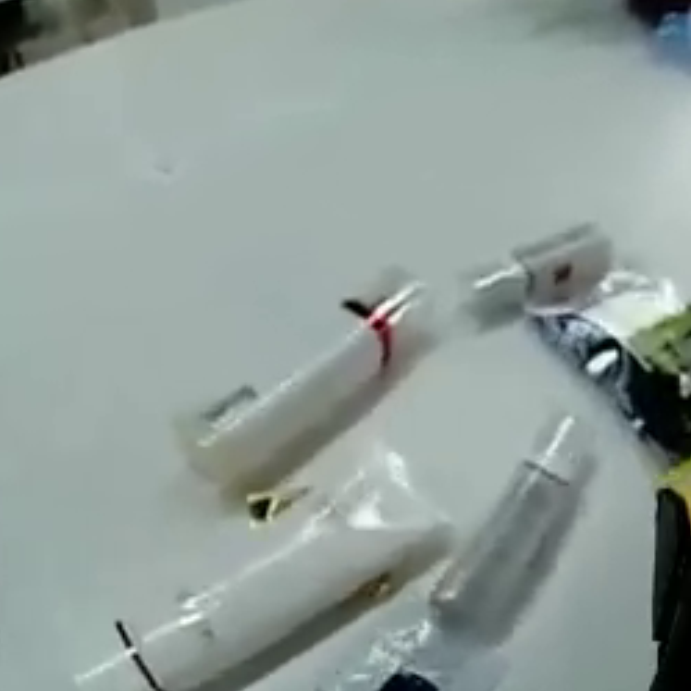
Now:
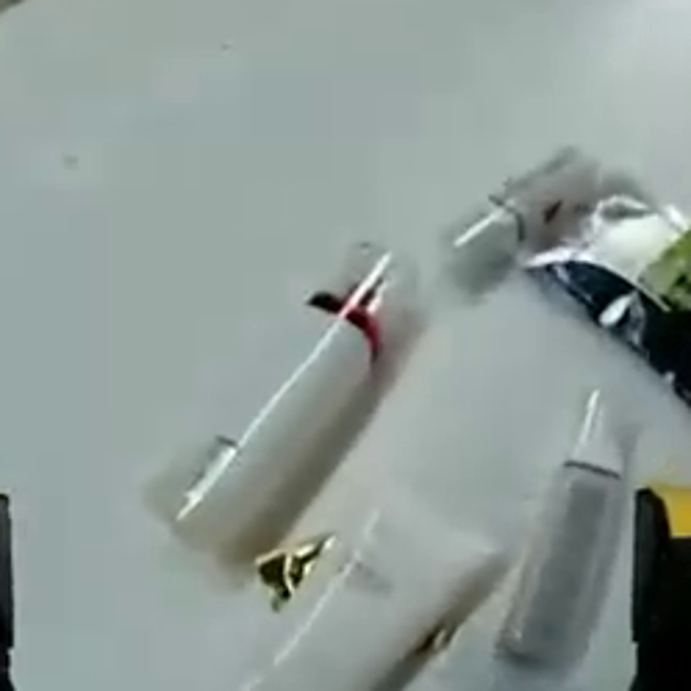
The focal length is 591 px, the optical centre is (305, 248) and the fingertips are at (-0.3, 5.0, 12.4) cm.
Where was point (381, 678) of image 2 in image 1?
[326, 608]
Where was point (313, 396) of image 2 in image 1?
[328, 379]
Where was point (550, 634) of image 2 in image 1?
[480, 595]
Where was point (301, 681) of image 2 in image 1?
[260, 588]
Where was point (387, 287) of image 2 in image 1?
[409, 307]
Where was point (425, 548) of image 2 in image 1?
[390, 511]
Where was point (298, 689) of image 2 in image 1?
[256, 595]
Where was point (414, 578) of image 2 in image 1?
[375, 527]
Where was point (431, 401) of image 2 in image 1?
[427, 400]
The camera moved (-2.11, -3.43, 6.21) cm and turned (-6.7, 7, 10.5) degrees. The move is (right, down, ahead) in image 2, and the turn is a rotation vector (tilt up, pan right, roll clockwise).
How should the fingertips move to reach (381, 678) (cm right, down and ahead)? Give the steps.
Same point in image 1: (326, 608)
Lens distortion: too large to triangulate
Depth by eye ≈ 17.8 cm
Right of the camera ≈ 2.9 cm
Down from the camera ≈ 16.2 cm
From the fingertips = (right, down, depth) − fingertips = (2.9, 16.2, 17.8) − (-0.3, 5.0, 12.4) = (3.2, 11.2, 5.4) cm
Between the fingers? no
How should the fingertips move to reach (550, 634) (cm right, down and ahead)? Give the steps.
Same point in image 1: (480, 595)
Lens distortion: too large to triangulate
Depth by eye ≈ 16.8 cm
Right of the camera ≈ 9.0 cm
Down from the camera ≈ 14.1 cm
From the fingertips = (right, down, depth) − fingertips = (9.0, 14.1, 16.8) − (-0.3, 5.0, 12.4) = (9.3, 9.1, 4.4) cm
Between the fingers? no
